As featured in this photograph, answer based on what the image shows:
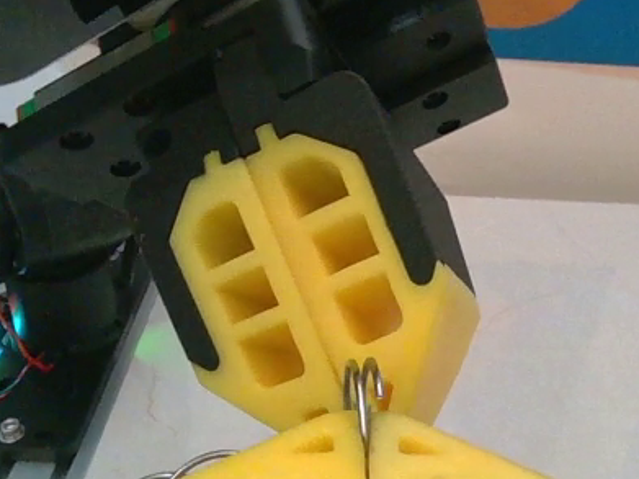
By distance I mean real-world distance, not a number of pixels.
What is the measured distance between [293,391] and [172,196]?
42 millimetres

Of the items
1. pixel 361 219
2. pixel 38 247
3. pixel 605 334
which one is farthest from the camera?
pixel 605 334

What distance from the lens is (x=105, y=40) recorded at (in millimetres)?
132

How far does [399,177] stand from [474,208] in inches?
21.26

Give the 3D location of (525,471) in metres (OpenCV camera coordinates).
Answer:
(0.023, 0.026, 0.072)

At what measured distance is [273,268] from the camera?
114 mm

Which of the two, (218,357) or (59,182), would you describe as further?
(59,182)

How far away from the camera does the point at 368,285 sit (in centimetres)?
11.1

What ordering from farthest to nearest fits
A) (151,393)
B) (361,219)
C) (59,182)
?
(151,393) → (59,182) → (361,219)

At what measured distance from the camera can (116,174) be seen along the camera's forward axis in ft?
0.472

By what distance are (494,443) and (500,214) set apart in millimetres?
293

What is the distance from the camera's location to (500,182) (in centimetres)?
71.1

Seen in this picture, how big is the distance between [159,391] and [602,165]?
54.1cm

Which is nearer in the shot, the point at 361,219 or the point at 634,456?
the point at 361,219

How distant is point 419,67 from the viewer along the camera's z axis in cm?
14.4

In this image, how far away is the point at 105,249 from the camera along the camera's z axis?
0.400 meters

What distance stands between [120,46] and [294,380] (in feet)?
0.247

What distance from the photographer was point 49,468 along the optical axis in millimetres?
356

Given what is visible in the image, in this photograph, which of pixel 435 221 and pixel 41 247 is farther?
pixel 41 247

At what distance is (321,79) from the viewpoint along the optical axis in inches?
4.43

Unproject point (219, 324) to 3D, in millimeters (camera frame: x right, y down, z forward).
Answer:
(-18, 15, 117)

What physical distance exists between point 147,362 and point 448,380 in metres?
0.337

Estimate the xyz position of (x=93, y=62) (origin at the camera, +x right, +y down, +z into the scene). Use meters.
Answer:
(-0.045, -0.036, 0.131)
